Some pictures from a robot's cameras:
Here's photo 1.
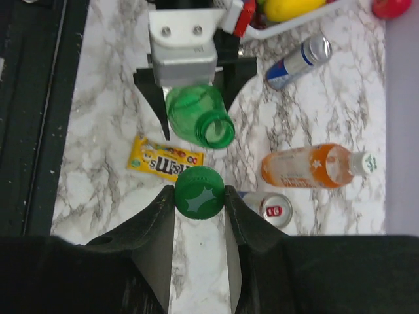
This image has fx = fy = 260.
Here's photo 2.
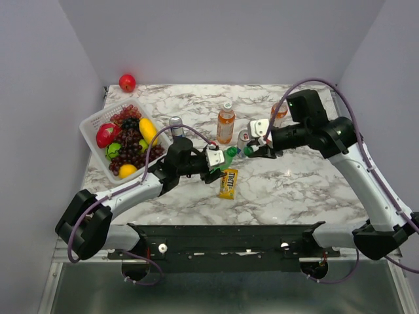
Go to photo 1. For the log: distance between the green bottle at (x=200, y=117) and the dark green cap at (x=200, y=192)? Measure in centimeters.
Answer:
About 8.3 cm apart.
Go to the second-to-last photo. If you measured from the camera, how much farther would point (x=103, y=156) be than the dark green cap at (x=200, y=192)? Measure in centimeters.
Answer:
That's about 28.4 cm.
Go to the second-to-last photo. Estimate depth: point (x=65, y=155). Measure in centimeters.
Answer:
Depth: 40.1 cm.
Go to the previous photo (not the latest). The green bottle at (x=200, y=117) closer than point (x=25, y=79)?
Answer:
Yes
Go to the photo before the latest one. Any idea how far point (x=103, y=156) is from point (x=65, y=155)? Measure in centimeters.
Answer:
My estimate is 5.5 cm.
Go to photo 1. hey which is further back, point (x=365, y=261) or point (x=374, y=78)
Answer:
Point (x=374, y=78), I'd say.
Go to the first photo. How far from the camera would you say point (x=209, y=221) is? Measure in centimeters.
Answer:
Maybe 46.9 cm.
